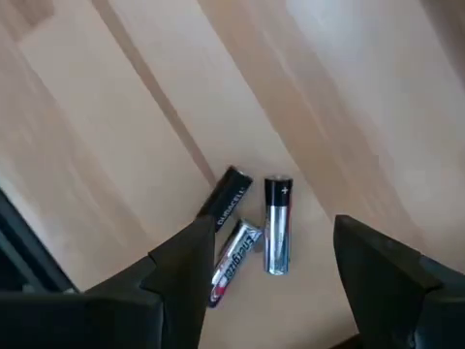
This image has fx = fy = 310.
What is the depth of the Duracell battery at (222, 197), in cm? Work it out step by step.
Physical size ≈ 1.3 cm
Endpoints: (213, 191), (234, 206)
Size in the image = √((234 − 213)² + (206 − 191)²) = 26 px
Depth = focal length × physical size / size in the image = 310 × 1.3 / 26 = 15.5 cm
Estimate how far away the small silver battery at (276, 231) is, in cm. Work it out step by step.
Physical size ≈ 5.2 cm
Endpoints: (276, 274), (278, 176)
Size in the image = √((278 − 276)² + (274 − 176)²) = 98 px
Depth = focal length × physical size / size in the image = 310 × 5.2 / 98 = 16.4 cm
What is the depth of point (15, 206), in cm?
17.0
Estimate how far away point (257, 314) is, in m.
0.177
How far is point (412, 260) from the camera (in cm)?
7.1
